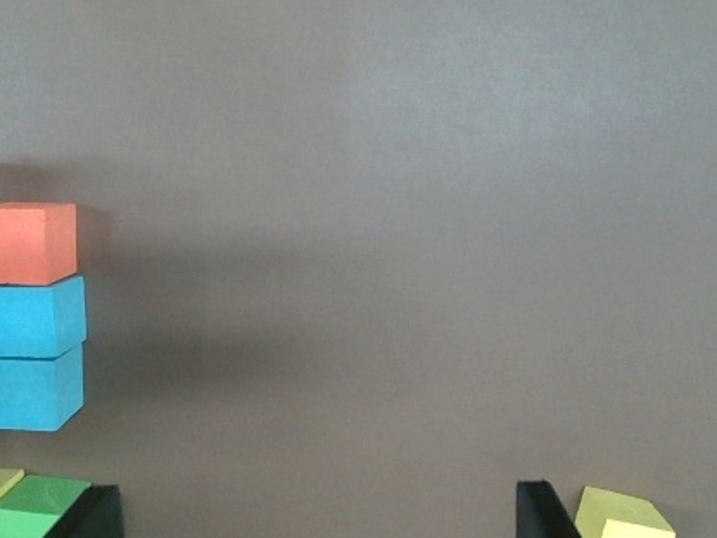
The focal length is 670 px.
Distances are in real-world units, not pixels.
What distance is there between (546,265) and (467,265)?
0.231 feet

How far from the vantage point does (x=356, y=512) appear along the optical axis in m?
0.634

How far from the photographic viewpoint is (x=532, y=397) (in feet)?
2.007

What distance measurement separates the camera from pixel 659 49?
22.03 inches

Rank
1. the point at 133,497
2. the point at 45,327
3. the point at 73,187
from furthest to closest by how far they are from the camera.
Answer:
the point at 133,497
the point at 73,187
the point at 45,327

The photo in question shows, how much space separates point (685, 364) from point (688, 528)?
161 millimetres

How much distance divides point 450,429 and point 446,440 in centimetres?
1.0

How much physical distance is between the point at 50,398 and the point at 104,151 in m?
0.214

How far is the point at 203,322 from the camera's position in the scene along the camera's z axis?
60.7cm

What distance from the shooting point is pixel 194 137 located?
1.902ft

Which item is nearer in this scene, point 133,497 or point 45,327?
point 45,327

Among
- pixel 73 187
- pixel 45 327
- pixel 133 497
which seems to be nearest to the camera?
pixel 45 327

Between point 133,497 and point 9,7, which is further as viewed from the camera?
point 133,497

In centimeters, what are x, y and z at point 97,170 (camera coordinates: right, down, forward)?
(-22.9, -8.7, 58.7)

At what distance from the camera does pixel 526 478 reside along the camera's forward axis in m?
0.625

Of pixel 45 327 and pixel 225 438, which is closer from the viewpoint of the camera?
pixel 45 327

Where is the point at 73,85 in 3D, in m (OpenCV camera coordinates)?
(-0.247, -0.159, 0.574)

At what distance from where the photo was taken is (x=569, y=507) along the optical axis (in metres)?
0.629

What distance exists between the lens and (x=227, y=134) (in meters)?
0.579

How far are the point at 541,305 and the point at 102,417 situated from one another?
415 mm

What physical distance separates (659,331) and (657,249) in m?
0.074

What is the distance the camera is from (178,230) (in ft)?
1.950

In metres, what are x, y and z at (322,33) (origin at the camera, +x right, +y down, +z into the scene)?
(-0.031, -0.200, 0.563)
